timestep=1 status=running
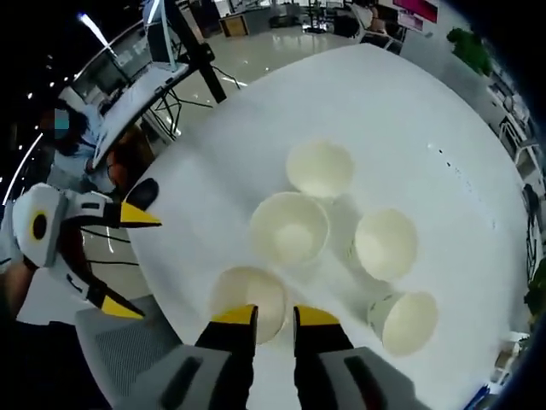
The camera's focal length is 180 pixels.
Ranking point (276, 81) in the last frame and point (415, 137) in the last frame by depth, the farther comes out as point (276, 81) in the last frame.
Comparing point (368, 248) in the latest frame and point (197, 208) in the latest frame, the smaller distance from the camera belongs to point (368, 248) in the latest frame.
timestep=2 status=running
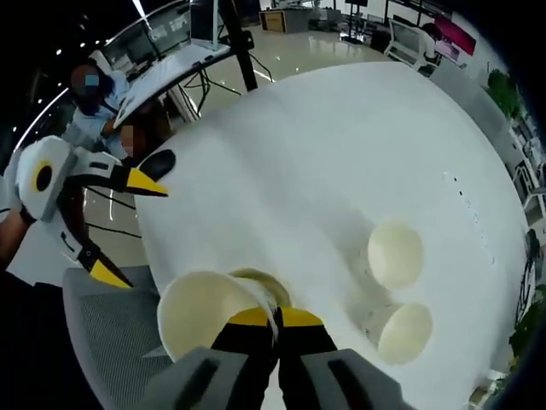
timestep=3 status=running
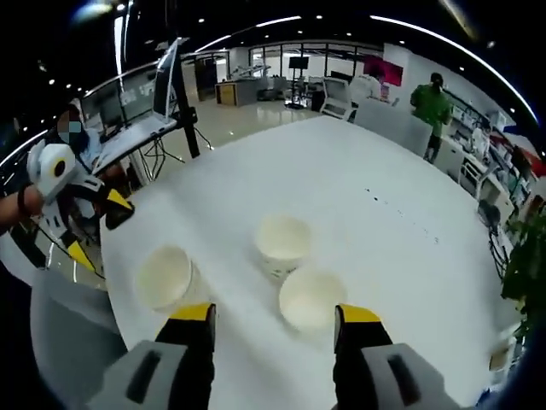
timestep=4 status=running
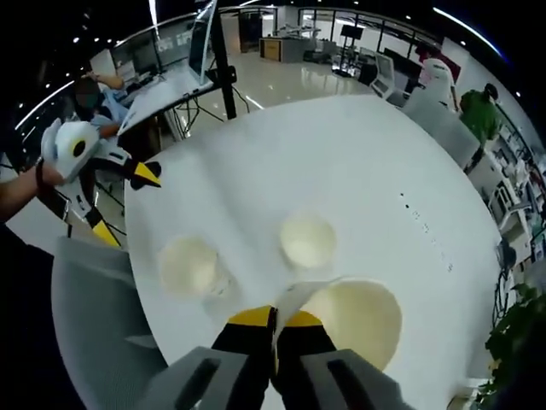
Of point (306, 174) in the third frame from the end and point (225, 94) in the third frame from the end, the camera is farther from point (225, 94) in the third frame from the end.
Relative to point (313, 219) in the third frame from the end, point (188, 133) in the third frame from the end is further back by 3.8in.
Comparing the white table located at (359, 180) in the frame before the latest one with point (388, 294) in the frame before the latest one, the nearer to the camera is point (388, 294) in the frame before the latest one.
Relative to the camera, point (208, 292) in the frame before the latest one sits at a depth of 9.5in.
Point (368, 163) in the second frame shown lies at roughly 10.3in from the camera.
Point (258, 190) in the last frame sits 13.7in from the camera.
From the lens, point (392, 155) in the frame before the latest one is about 23.2in away.
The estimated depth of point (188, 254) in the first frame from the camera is 10.2in.
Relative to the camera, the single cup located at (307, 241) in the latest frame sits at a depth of 8.6in.
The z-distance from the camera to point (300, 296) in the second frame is 8.4in.
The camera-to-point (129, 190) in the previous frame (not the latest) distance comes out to 55.2in.
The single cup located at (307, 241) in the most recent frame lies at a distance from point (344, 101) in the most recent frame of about 26.4in.
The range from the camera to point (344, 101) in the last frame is 22.7in.
